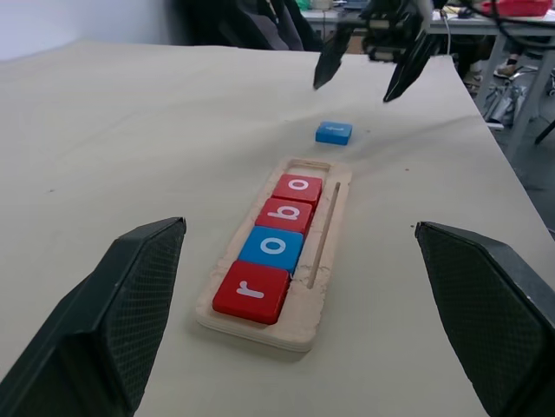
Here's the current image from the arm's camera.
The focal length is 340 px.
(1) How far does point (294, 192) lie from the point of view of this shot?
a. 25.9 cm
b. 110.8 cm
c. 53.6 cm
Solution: a
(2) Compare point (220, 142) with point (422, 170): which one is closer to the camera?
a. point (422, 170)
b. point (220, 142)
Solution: a
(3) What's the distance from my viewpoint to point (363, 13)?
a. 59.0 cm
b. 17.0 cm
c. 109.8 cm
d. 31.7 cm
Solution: d
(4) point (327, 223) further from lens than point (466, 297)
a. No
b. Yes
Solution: b
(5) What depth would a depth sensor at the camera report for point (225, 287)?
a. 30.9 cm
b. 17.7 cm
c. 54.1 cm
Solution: b
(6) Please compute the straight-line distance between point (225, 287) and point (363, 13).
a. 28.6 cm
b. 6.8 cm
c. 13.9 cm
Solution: a
